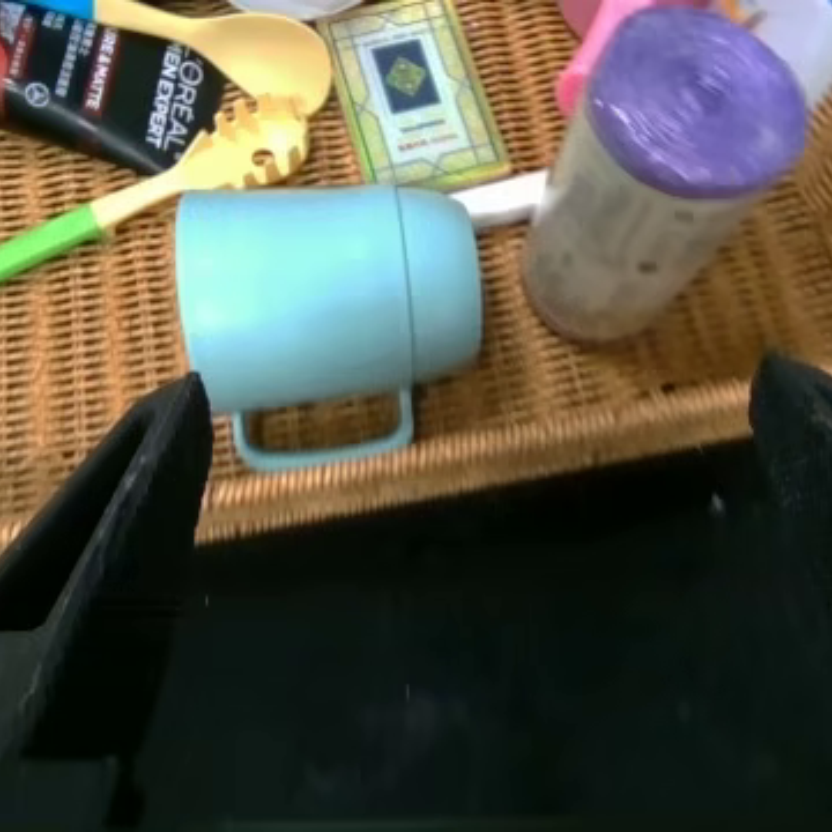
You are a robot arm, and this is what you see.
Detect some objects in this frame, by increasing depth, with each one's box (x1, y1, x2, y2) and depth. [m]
1. purple lid container: [585, 7, 809, 199], 0.208 m
2. light blue mug: [176, 185, 483, 471], 0.237 m
3. white plastic handle: [451, 169, 548, 229], 0.317 m
4. yellow spoon: [30, 0, 333, 116], 0.330 m
5. green yellow card box: [319, 0, 511, 190], 0.343 m

